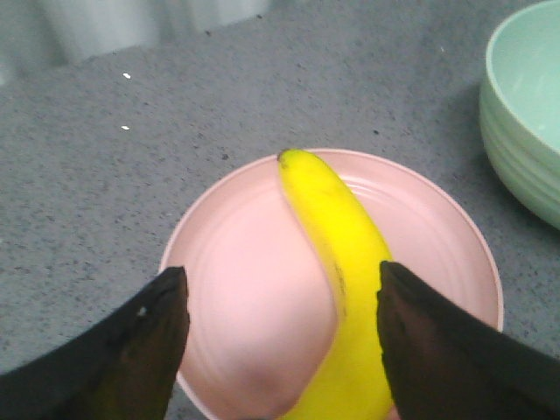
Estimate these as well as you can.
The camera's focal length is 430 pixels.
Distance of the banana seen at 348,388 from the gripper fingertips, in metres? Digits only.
0.104

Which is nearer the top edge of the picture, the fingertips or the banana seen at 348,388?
the fingertips

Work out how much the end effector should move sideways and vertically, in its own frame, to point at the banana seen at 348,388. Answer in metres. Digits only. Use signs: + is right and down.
(0.032, 0.081)

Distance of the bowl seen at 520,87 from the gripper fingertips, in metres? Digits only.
0.295

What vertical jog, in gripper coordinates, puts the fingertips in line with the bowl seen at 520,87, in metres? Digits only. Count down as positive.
-0.031

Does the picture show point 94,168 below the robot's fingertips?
no

